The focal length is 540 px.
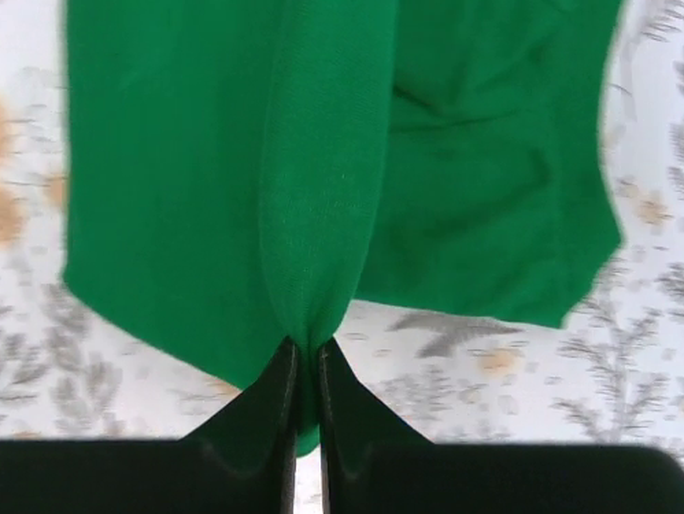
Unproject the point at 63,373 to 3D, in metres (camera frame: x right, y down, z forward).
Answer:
(-0.143, 0.060, 0.266)

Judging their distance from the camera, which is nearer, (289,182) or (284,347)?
(284,347)

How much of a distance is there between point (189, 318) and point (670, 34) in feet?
0.81

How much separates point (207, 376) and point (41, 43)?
0.17m

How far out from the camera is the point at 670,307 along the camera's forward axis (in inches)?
10.07

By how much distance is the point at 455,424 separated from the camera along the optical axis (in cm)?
26.6

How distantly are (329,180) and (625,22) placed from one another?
6.65 inches

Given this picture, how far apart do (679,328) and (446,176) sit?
5.23 inches

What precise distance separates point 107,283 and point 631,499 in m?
0.26

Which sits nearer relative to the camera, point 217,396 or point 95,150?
point 95,150

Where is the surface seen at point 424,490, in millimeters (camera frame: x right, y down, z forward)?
(5, 14, 32)

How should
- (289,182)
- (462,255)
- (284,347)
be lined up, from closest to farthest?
1. (284,347)
2. (289,182)
3. (462,255)

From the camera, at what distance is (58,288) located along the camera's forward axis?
0.853ft

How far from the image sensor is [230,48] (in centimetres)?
23.1

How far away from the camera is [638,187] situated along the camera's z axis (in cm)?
24.8

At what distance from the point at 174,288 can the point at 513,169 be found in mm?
162

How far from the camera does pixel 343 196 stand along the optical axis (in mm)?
155

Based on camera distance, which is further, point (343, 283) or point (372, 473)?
point (343, 283)

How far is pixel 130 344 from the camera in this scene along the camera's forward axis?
0.864ft

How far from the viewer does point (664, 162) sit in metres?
0.25

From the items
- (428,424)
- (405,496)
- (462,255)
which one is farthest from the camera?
(428,424)

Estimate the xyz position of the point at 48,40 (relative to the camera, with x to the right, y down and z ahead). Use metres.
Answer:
(-0.135, -0.100, 0.243)

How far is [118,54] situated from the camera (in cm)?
23.6
